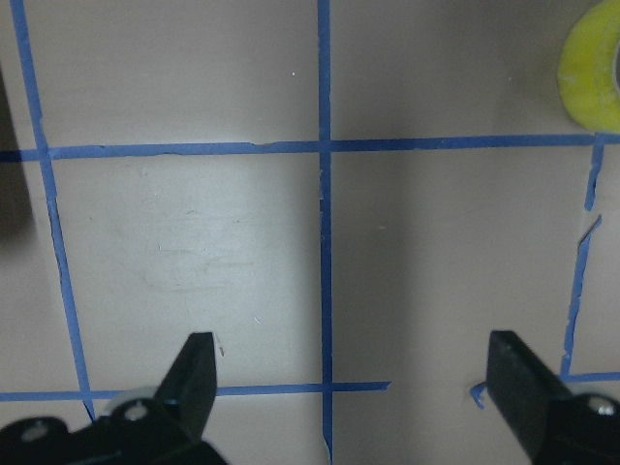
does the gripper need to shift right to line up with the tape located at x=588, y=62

Yes

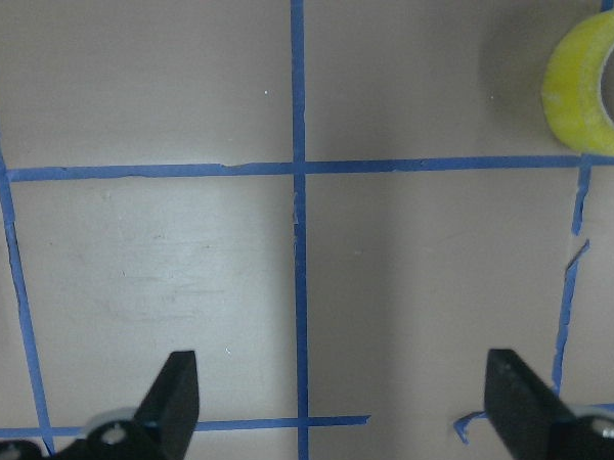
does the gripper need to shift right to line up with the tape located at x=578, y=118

Yes

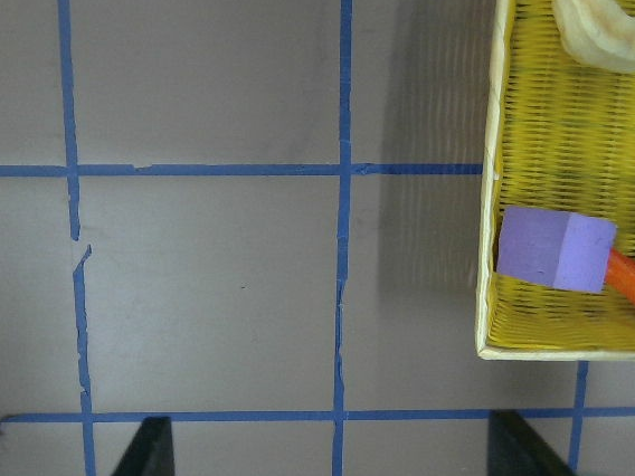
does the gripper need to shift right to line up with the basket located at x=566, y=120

Yes

